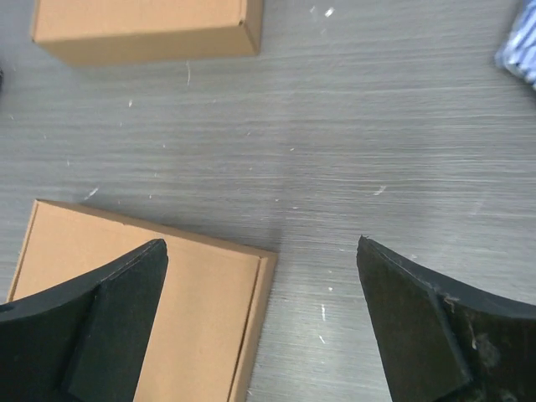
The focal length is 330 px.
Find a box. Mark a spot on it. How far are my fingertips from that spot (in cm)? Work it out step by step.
Where the fingertips would meet: pixel (258, 244), depth ≈ 14.9 cm
Box: pixel (94, 33), depth ≈ 36.4 cm
Ahead = object depth - fingertip depth = 36.4 - 14.9 = 21.5 cm
Right of the fingertips ≈ -18.7 cm
Down from the fingertips ≈ -21.0 cm
Straight-line distance = sqrt(ahead^2 + right^2 + down^2) = sqrt(21.5^2 + (-18.7)^2 + (-21.0)^2) = 35.4 cm
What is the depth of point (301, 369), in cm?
33.2
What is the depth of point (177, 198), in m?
0.38
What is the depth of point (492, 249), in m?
0.31
